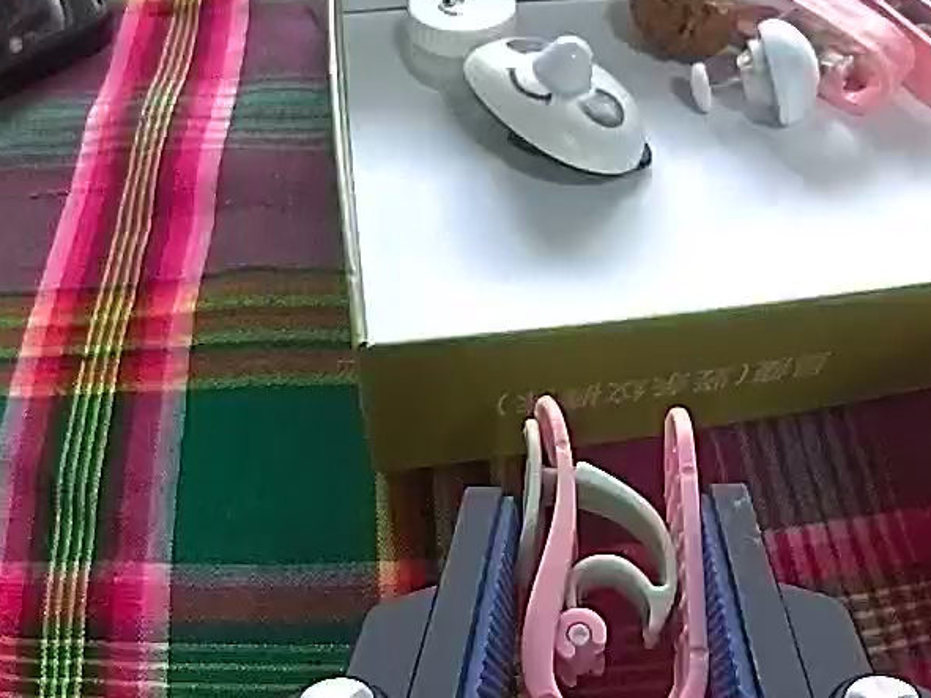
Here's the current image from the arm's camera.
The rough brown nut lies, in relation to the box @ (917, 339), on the left side of it in the image.
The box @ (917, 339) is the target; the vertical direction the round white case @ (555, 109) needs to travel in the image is down.
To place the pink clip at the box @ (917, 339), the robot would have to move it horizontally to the right in the image.
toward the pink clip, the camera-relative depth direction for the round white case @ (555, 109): closer
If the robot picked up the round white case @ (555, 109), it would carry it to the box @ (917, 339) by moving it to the right in the frame.
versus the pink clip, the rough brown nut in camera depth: farther
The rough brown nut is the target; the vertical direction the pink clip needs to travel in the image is up.
